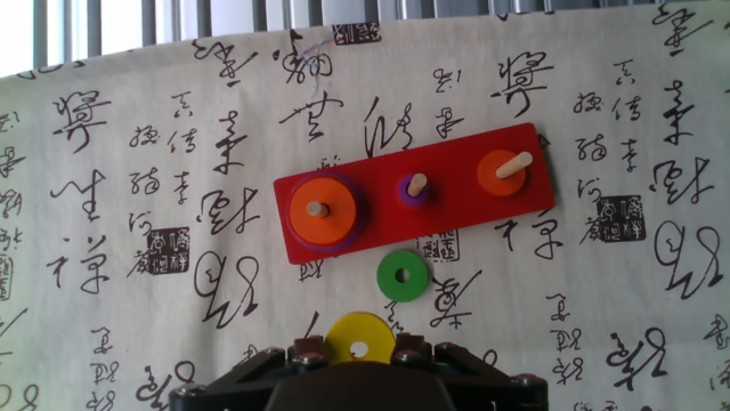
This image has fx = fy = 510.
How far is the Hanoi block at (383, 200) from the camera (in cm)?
33.6
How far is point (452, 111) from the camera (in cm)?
35.9
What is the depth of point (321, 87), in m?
0.363
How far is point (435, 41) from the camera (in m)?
0.357
